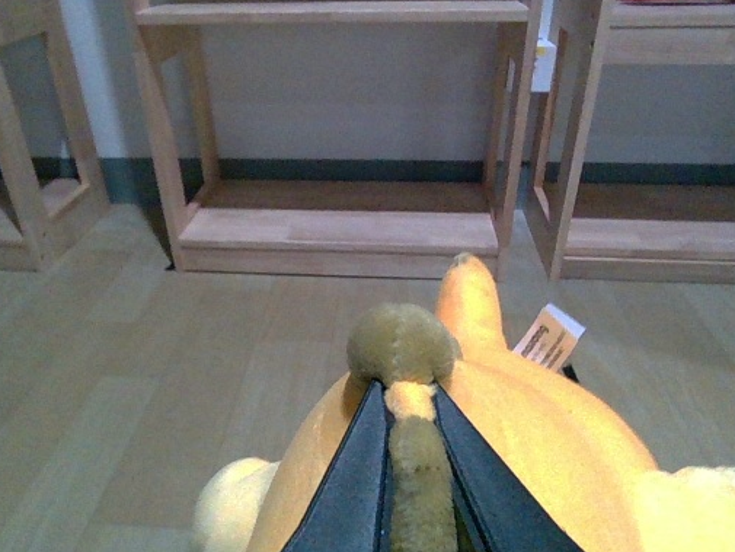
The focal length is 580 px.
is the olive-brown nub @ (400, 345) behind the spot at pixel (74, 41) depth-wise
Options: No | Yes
No
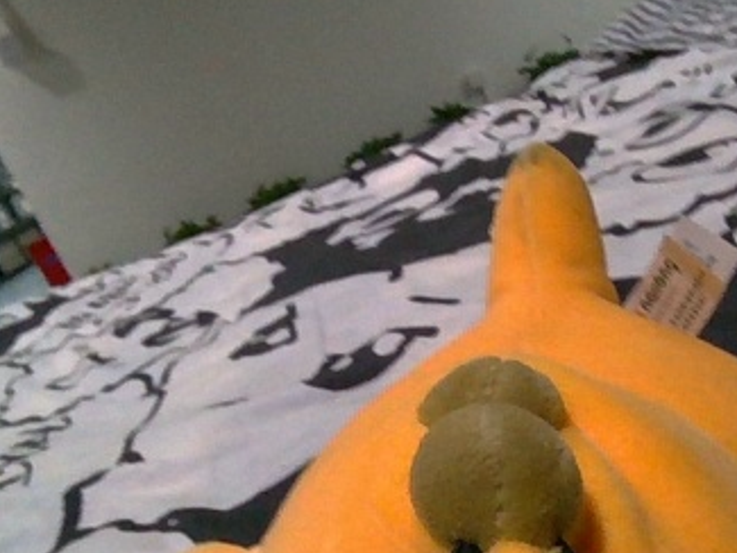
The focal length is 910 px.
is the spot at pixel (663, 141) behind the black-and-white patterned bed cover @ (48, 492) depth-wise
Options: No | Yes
Yes
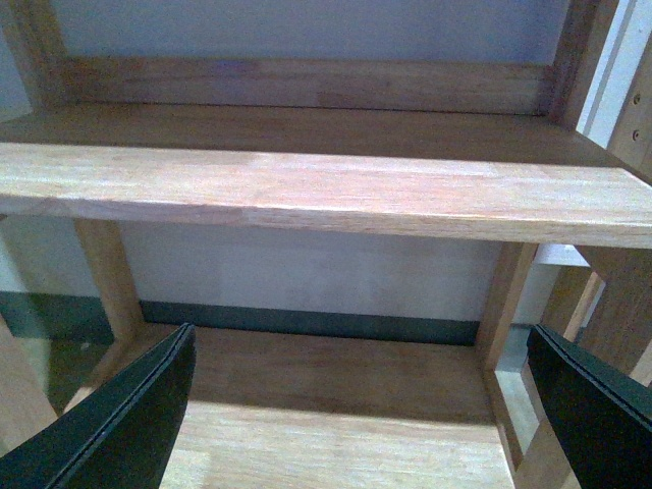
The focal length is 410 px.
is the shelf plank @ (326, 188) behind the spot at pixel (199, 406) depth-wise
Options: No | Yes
No
